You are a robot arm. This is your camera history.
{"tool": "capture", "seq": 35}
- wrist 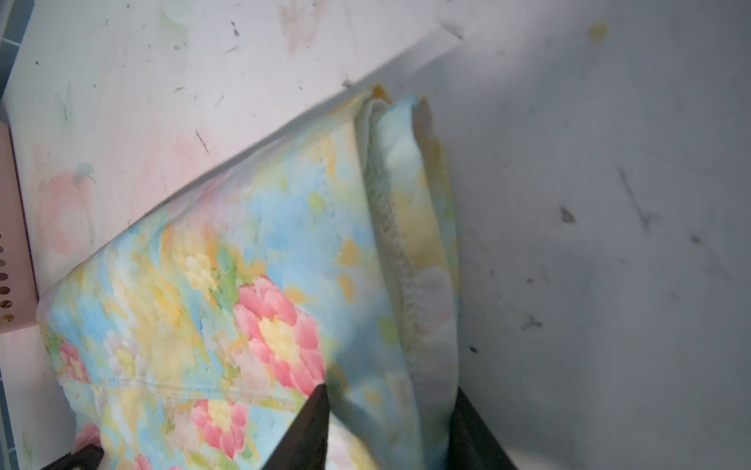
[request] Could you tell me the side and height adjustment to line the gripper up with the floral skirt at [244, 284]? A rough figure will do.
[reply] left by 5 centimetres, up by 3 centimetres
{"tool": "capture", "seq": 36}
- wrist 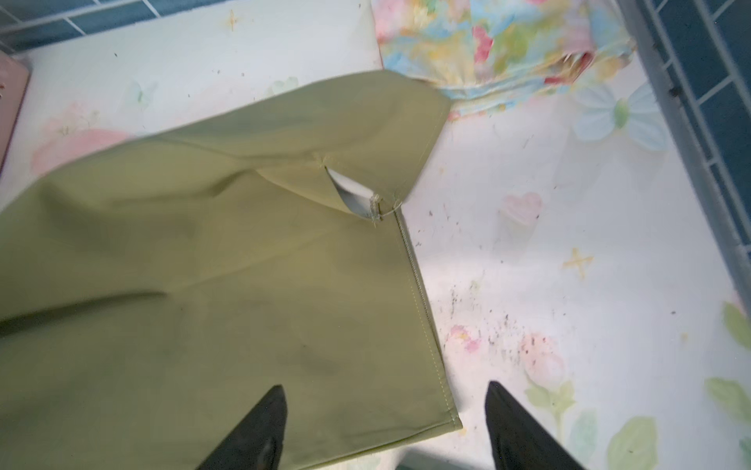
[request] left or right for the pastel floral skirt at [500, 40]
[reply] right
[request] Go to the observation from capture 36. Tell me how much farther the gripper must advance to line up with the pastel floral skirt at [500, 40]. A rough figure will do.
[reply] approximately 27 centimetres
